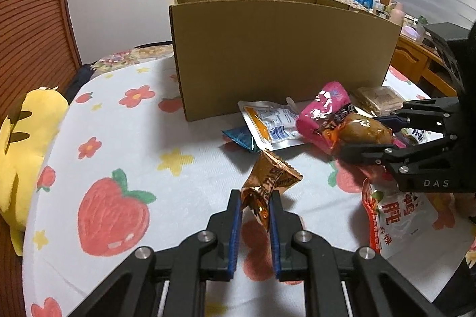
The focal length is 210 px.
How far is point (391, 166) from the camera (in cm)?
13.0
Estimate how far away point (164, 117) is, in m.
0.216
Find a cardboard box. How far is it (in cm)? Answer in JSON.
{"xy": [242, 43], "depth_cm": 16.8}
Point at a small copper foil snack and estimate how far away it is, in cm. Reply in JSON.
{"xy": [272, 173], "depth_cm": 12.7}
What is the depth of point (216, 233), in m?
0.078
